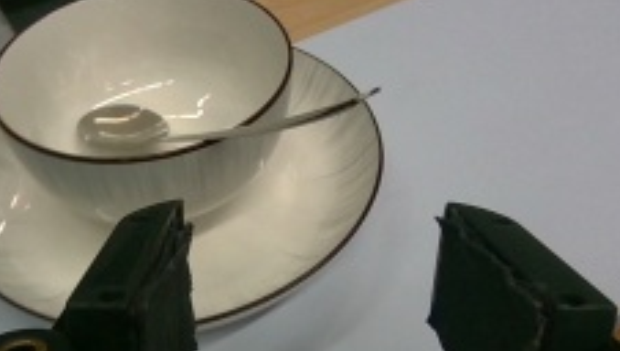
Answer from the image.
1. If I'm looking through this camera, how far away is the point at (569,130)?
Roughly 31.2 cm from the viewpoint.
2. What distance is the spoon near (124,127) from the camera at?
I'd say 25.8 cm.
3. How far is the plate near (300,223) from where the picture was taken?
Roughly 25.1 cm.
4. distance from camera to the white bowl near (144,89)?
27.1 cm.
5. The point at (319,179) vs the point at (207,174), which is nearer the lens?
The point at (207,174) is closer to the camera.
